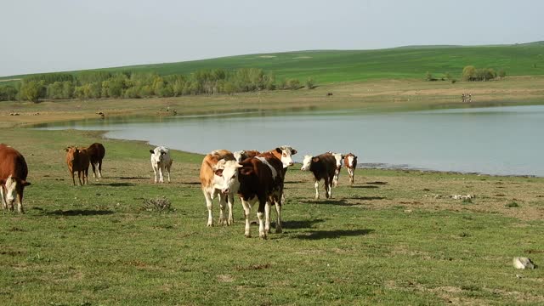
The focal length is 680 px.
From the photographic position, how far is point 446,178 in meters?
34.2

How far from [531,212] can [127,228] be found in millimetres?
13088

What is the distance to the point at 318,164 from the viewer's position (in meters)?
25.0

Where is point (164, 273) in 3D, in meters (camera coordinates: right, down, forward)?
(-1.93, 2.16, 12.20)

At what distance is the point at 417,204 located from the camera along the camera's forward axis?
76.5ft

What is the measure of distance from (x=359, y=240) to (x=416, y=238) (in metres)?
1.63

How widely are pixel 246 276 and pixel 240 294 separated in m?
1.17

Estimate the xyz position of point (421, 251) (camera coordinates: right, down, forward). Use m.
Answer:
(3.28, 2.16, 14.94)

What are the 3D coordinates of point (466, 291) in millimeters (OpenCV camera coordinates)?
(3275, 2329, 11438)

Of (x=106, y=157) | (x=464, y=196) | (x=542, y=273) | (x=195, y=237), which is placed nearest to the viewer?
(x=542, y=273)

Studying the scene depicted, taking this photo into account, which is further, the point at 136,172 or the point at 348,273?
the point at 136,172

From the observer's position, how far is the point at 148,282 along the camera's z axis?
1146 cm

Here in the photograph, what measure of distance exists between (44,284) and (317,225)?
27.4ft

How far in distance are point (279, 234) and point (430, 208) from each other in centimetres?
760

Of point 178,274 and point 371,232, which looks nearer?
point 178,274

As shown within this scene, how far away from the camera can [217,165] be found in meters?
16.5

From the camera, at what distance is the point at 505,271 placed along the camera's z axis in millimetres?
13156

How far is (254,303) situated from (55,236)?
272 inches

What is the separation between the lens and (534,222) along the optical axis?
19.8 meters

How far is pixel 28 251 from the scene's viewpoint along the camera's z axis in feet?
44.9

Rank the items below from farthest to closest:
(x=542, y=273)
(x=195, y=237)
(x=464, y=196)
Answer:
(x=464, y=196), (x=195, y=237), (x=542, y=273)

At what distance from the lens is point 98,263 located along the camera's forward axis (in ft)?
41.9

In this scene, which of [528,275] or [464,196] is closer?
[528,275]
